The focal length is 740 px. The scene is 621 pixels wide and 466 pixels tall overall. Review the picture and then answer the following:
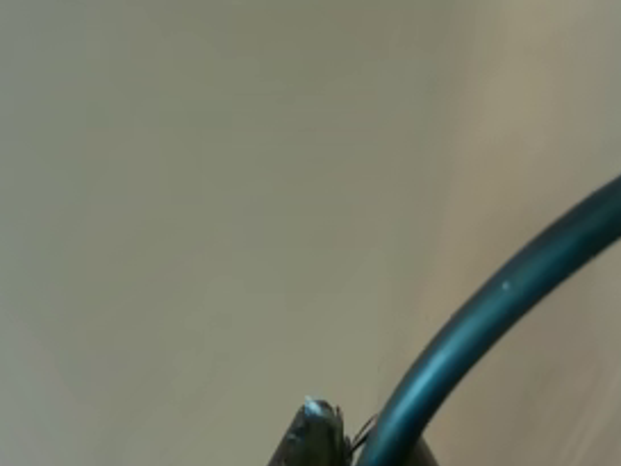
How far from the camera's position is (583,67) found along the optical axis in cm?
33.3

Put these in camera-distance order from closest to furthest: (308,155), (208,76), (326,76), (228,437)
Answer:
(208,76), (326,76), (308,155), (228,437)

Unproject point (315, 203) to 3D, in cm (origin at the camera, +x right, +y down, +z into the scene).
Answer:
(0.4, -1.7, 42.2)

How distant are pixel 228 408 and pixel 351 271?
0.13m

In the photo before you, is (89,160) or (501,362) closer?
(89,160)

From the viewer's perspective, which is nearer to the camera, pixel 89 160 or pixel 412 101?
pixel 89 160

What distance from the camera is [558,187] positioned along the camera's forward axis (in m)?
0.37

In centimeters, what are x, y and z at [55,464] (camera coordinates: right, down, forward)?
(-15.5, 14.2, 47.9)

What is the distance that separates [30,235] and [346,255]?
18.5 cm

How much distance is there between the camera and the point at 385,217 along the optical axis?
0.45 m

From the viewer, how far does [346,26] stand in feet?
1.15

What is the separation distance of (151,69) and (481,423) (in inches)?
12.07

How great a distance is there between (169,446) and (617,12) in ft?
1.28

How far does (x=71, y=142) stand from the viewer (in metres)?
0.33

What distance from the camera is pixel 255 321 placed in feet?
1.54

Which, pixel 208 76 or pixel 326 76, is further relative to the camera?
pixel 326 76

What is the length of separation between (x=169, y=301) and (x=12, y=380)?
91 mm

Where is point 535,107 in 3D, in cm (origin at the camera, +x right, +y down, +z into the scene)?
(11.6, -6.4, 36.8)

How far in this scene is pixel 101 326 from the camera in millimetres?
417

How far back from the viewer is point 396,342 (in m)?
0.54

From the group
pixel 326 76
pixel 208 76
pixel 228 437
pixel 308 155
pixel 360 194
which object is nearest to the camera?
pixel 208 76

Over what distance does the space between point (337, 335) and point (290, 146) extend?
0.17 m

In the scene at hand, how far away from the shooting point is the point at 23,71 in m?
0.30
